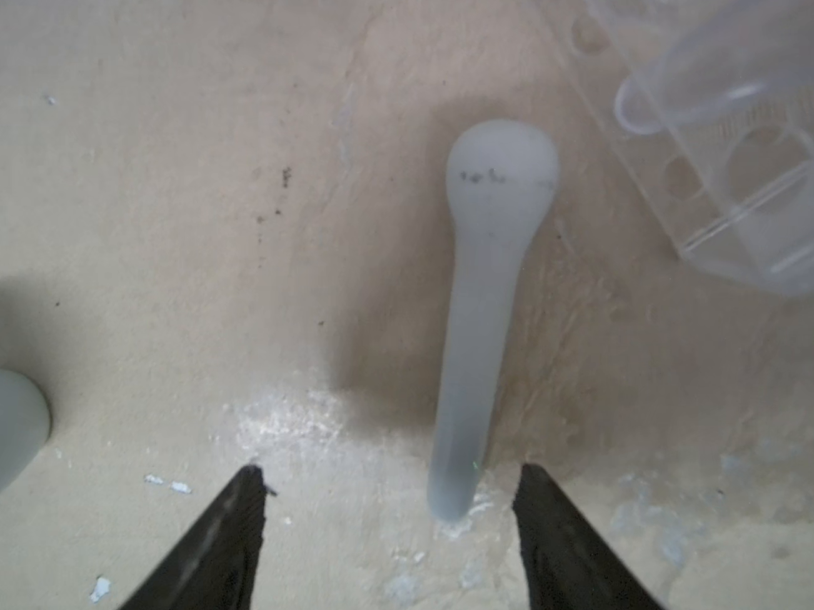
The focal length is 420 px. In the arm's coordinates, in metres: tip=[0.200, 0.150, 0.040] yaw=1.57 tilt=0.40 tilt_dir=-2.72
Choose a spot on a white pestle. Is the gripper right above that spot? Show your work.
White pestle: at (504, 170)
Going straight down, the gripper lands at: (404, 430)
Offset right in the picture ≈ 0.024 m
Offset up in the picture ≈ 0.067 m
Picture right, in the arm's axes = (cos(yaw), sin(yaw)) = (cos(1.57), sin(1.57)) = (0.001, 1.000)
Picture up, in the arm's axes = (-sin(yaw), cos(yaw)) = (-1.000, 0.001)
Move = offset right × picture right + offset up × picture up = 0.024 × (0.001, 1.000) + 0.067 × (-1.000, 0.001) = (-0.067, 0.024) m
New position = tip + move = (0.200, 0.150) + (-0.067, 0.024) = (0.133, 0.174) m
Distance to move = √((-0.067)² + 0.024²) = 0.071 m
Lined up (within 0.02 m)? 0.071 ≥ 0.02, so no
